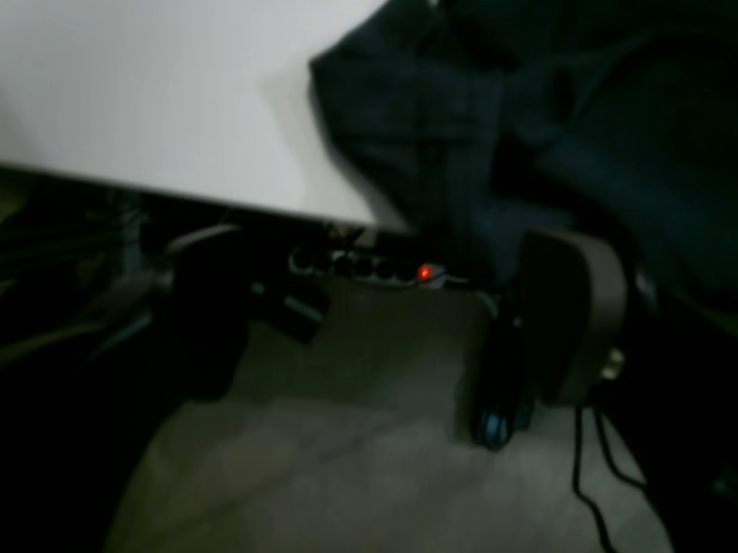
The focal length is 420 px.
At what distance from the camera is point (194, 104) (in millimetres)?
148

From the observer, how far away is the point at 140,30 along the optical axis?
0.144m

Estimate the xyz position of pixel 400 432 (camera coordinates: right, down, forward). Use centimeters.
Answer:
(7.6, 37.6, 100.2)

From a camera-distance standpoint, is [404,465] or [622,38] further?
[404,465]

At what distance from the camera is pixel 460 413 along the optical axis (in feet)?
3.188

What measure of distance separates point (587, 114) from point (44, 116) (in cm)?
18.8

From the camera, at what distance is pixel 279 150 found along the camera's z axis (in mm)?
149

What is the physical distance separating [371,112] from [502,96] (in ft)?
0.138

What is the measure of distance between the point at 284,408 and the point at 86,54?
3.177 ft

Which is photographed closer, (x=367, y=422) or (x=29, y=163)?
(x=29, y=163)

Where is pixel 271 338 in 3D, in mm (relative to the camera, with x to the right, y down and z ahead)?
(-225, 144, 985)

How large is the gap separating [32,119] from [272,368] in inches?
35.39

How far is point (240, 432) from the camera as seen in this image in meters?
1.047

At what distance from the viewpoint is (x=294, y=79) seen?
14.3 centimetres

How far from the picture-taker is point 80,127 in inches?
6.03

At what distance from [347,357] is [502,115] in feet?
2.904

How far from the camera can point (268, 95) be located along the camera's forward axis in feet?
0.476

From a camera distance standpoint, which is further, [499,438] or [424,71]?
[499,438]

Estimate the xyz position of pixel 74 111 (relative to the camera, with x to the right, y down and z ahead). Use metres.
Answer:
(-0.104, -0.058, 0.152)

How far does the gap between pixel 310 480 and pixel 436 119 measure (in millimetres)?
1093

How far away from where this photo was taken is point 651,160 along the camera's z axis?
13.6 cm
